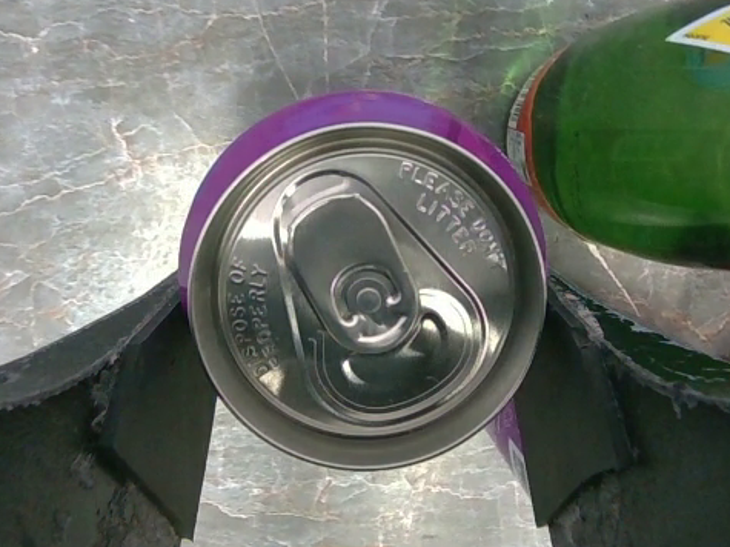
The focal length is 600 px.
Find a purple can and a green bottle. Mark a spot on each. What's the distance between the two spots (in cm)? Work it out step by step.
Purple can: pixel (363, 271), depth ≈ 9.0 cm
Green bottle: pixel (689, 135), depth ≈ 11.6 cm
Difference in the image plane ≈ 6.7 cm
Depth difference = 11.6 - 9.0 = 2.6 cm
Straight-line distance = √(difference in the image plane² + depth difference²) = √(6.7² + 2.6²) = 7.2 cm
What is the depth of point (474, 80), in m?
0.213
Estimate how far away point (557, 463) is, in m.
0.101
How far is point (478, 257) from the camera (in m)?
0.096
